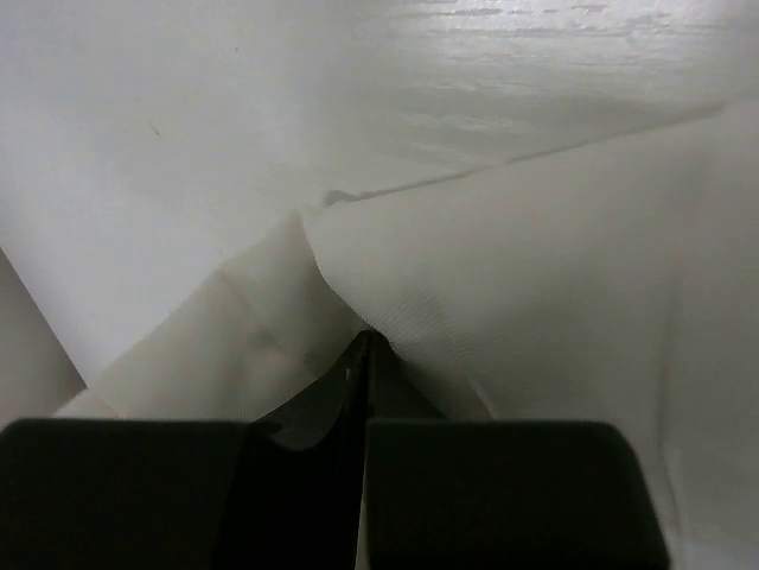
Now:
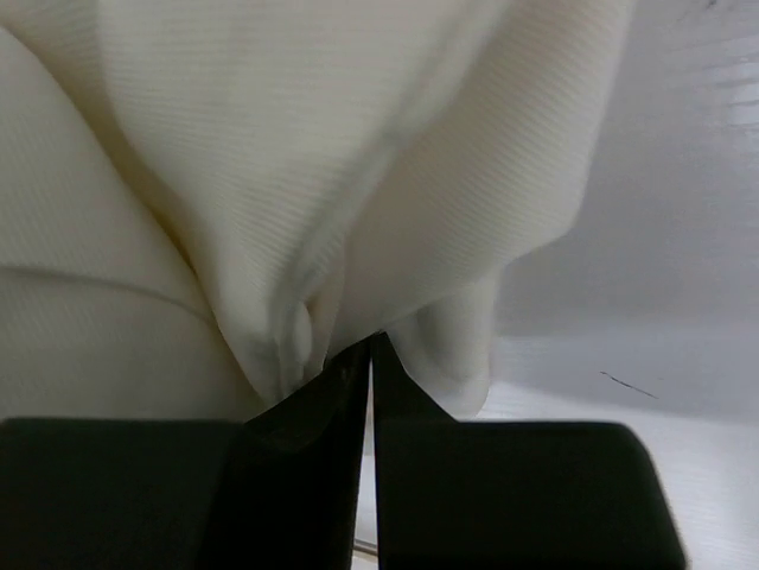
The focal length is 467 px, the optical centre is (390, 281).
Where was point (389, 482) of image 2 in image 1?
on the gripper
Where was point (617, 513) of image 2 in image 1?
on the gripper
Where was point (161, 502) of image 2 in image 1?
on the gripper
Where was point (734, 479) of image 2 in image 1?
out of view
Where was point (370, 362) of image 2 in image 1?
on the gripper
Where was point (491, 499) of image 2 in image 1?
on the gripper
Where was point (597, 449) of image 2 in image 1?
on the gripper
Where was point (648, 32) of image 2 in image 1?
out of view
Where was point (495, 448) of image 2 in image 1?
on the gripper
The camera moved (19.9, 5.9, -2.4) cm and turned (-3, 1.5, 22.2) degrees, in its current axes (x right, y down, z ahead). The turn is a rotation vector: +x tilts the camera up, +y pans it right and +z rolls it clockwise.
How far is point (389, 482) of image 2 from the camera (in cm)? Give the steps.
Same point in image 1: it moves with the camera, so can't triangulate
Depth ≈ 3.2 cm
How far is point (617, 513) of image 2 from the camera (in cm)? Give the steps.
Same point in image 1: it moves with the camera, so can't triangulate
Depth ≈ 3.0 cm
